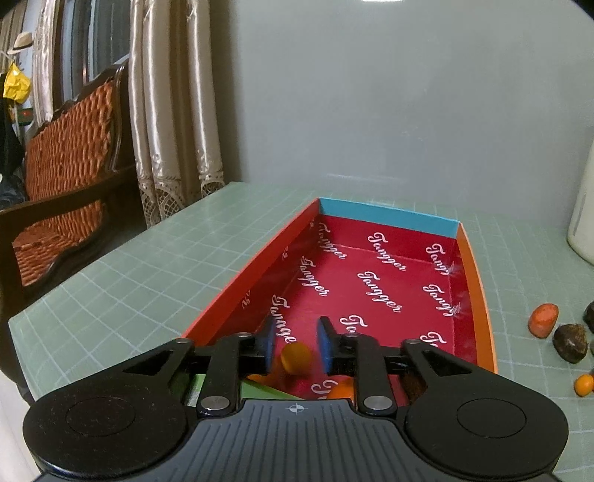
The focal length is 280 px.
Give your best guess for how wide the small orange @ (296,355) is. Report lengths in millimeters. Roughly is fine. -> 22
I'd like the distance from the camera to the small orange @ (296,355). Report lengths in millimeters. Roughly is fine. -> 177
